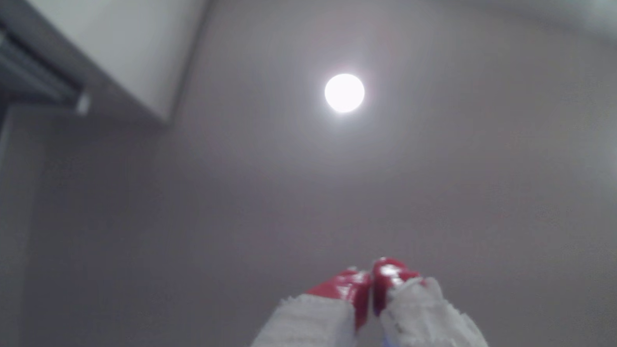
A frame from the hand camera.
From the camera, how far is the point at (x=598, y=189)? Give it in metres. Format: JSON
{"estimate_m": 0.498}
what's the real distance the point at (x=495, y=193) to the point at (x=6, y=140)
Give it in metres. Format: JSON
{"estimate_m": 0.615}
Compute the norm of the vector from the point at (x=383, y=81) to the point at (x=546, y=192). Give it in metres. Format: JSON
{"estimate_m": 0.235}
What depth would a depth sensor at the camera report for the point at (x=546, y=192)? Give it in metres. Format: JSON
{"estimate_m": 0.503}
Based on this photo, what's the distance between the point at (x=329, y=10) and the point at (x=39, y=73)? Give it in metres. Format: JSON
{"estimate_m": 0.364}
the depth at the point at (x=39, y=73)? Give it in metres. Format: JSON
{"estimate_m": 0.423}
The point at (x=495, y=193) — depth? Give it in metres. Format: JSON
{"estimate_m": 0.507}
